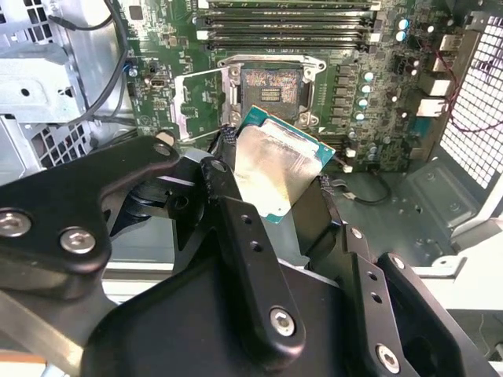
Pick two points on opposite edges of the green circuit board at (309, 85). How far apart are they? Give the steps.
Actual size ≈ 28.3 cm
Opposite edges: (128, 85), (416, 85)
Apparent size = 416 − 128 = 288 px
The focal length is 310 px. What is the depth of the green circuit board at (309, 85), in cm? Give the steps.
Depth = focal length × actual size ÷ apparent size = 310 × 28.3 ÷ 288 = 30.5 cm
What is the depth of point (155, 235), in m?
0.273
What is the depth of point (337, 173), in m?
0.361
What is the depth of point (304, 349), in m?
0.066
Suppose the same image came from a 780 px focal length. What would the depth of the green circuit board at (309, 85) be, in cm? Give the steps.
Depth = focal length × actual size ÷ apparent size = 780 × 28.3 ÷ 288 = 76.6 cm
